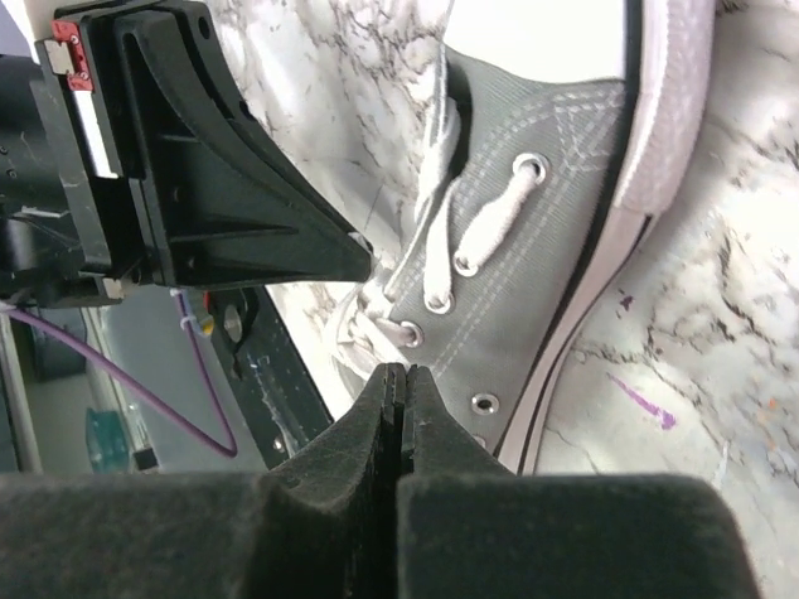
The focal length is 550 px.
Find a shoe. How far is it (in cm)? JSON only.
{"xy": [567, 112], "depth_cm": 13.3}
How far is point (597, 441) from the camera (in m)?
0.20
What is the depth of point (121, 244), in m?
0.20
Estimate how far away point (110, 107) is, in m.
0.17
